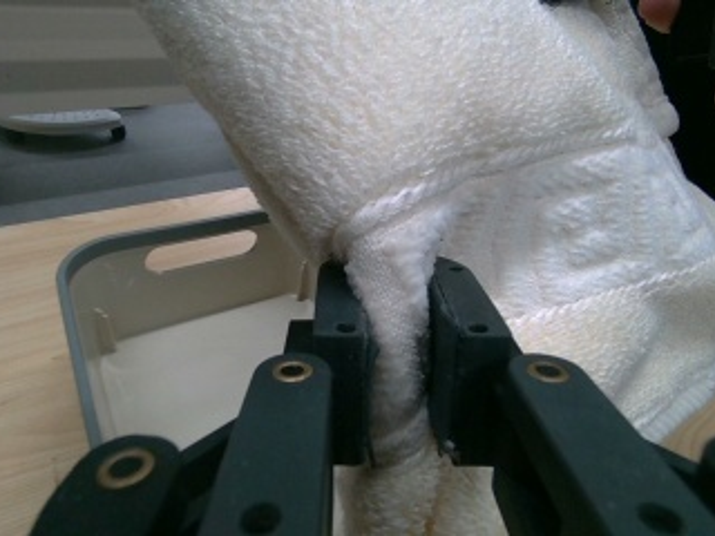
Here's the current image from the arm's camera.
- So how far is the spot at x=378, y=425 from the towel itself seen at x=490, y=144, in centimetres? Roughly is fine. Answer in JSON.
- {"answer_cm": 6}
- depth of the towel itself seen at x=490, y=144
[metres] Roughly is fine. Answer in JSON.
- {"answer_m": 0.10}
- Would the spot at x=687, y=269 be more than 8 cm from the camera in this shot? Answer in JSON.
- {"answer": true}
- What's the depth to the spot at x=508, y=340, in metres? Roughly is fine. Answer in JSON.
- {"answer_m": 0.08}
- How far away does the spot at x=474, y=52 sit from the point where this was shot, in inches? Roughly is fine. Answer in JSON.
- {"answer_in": 4}
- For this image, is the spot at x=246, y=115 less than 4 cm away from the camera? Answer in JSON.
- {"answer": false}
